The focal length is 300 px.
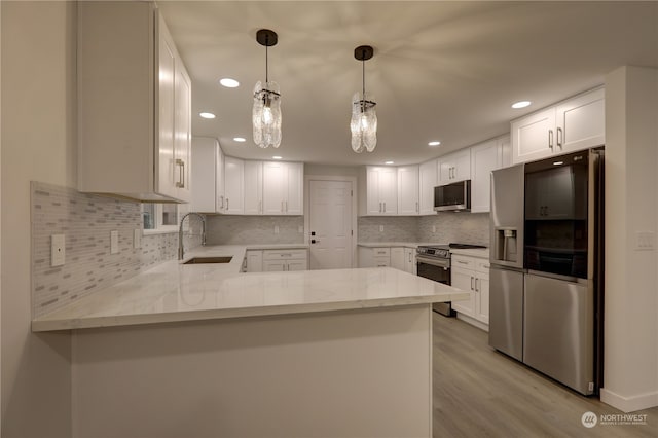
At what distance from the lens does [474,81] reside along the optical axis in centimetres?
223

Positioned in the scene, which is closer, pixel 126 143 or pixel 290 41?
pixel 126 143

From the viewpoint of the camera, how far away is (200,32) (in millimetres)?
1649

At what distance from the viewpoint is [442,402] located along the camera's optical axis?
84.1 inches

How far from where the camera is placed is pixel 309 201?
5.46 meters

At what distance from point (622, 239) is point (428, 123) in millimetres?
1879

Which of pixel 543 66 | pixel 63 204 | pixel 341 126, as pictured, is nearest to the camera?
pixel 63 204

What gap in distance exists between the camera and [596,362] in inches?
85.5

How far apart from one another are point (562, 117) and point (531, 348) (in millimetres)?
1971

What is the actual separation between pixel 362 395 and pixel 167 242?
2.20 meters

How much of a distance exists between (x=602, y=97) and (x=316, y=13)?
87.8 inches

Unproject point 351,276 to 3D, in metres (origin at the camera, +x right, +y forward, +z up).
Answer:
(0.13, 1.76, -0.33)

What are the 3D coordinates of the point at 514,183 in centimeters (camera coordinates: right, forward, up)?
(170, 276, 32)

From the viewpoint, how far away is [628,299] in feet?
6.70

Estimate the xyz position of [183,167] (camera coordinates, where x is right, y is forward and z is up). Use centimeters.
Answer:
(-85, 176, 30)

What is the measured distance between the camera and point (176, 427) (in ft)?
4.02

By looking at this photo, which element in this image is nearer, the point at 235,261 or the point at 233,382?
the point at 233,382

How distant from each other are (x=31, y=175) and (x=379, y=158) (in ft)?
14.6

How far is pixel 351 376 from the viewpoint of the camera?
1.41m

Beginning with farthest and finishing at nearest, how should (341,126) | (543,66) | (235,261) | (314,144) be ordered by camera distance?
(314,144) > (341,126) > (235,261) > (543,66)

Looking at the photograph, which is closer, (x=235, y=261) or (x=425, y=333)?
(x=425, y=333)

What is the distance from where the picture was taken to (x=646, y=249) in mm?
2096

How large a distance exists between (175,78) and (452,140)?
10.8 feet
